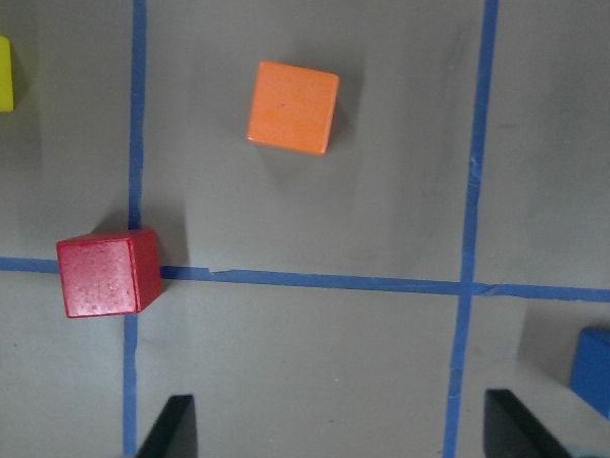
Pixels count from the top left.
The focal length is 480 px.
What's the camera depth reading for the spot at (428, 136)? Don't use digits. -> thirty-four centimetres
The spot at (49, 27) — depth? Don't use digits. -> thirty-three centimetres
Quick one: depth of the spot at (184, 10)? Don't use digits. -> thirty-three centimetres
